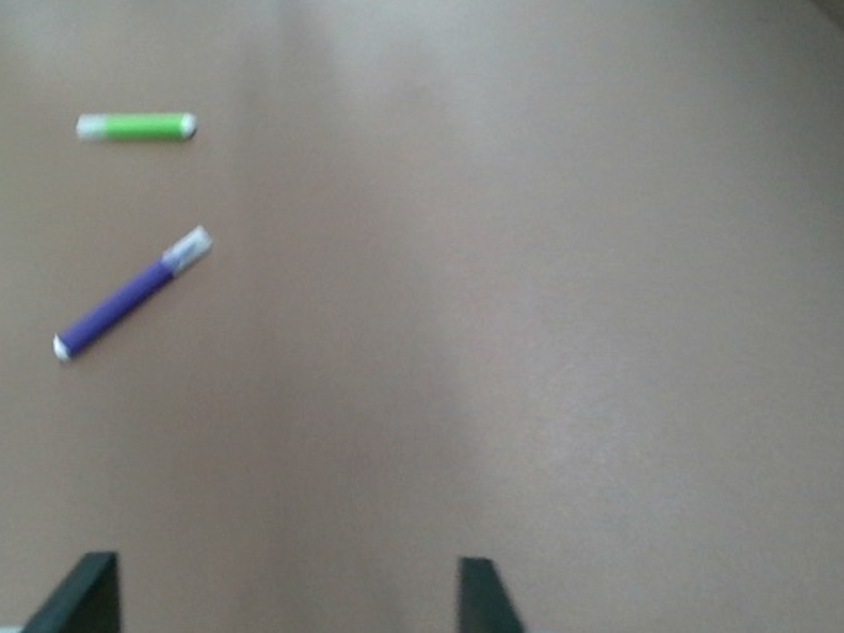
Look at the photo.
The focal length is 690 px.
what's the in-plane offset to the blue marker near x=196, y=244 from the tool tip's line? Slide 0.090 meters left and 0.083 meters up.
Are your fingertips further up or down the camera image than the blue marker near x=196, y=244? The fingertips are further down in the camera image.
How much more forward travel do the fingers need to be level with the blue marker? The blue marker is 0.346 meters ahead.
